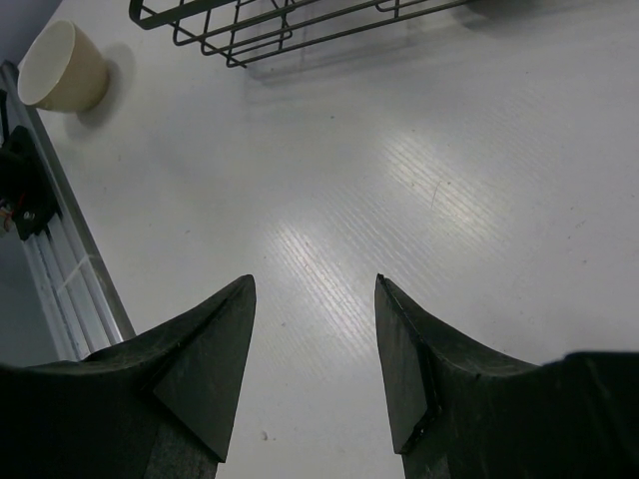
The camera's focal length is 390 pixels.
**Estimate how far from the lens the surface at (513, 100) is. I need it in metres.**
0.270

**How far is the surface at (146, 392) located from the surface at (547, 207) (metres)?**
0.252

**In this picture, how far from the camera is the surface at (174, 463) (metres)?**
0.078

**Has the surface at (146, 392) got more than 0.1m of space between it and the camera?**
No

**What's the distance to the surface at (488, 326) from the camera position (metres)?**
0.245

**What is the direct line distance between the surface at (488, 326) and the surface at (174, 463) (metres)?**
0.213

**Estimate depth: the surface at (547, 207). I need it in metres.**
0.245

